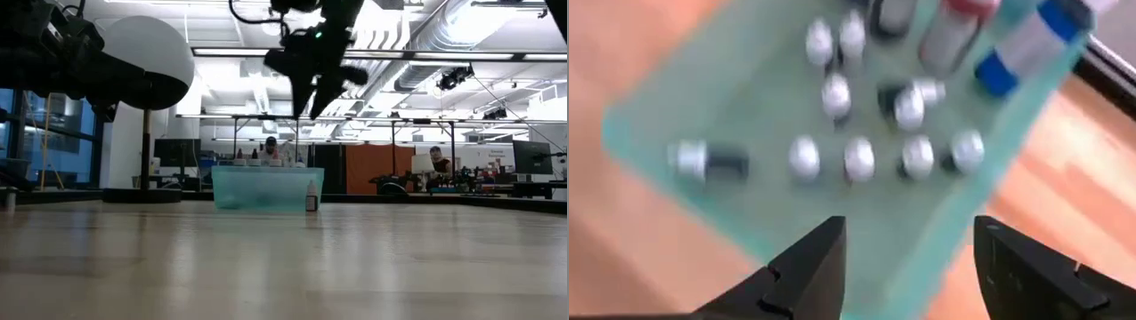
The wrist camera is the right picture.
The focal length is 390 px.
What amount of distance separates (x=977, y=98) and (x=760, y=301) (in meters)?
0.269

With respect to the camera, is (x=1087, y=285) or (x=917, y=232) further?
(x=917, y=232)

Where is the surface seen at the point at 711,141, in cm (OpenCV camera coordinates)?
(-9.5, -1.2, 27.1)

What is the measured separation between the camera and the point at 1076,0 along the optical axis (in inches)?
8.94

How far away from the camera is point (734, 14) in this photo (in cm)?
30.1

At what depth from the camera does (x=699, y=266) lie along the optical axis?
0.814 ft

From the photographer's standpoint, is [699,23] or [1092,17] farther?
[699,23]

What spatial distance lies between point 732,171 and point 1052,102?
9.66 inches

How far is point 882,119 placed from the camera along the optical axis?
0.286 meters

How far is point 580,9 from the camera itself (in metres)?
0.293

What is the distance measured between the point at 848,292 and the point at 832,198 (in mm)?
62

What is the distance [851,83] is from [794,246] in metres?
0.220

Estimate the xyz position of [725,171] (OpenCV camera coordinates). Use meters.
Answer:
(-0.085, 0.008, 0.267)

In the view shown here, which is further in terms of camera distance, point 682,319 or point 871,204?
point 871,204

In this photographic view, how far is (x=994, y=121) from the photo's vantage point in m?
0.291

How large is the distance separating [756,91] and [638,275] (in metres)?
0.140

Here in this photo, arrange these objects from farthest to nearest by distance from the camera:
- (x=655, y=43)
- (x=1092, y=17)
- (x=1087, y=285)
1. (x=655, y=43)
2. (x=1092, y=17)
3. (x=1087, y=285)

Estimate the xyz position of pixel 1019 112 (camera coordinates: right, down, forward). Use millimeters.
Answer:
(129, -36, 294)

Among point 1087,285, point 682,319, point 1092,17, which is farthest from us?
point 1092,17

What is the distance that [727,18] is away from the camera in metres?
0.299

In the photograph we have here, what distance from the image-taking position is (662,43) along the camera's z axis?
290mm

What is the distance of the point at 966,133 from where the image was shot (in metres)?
0.283

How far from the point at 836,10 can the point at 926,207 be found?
6.58 inches
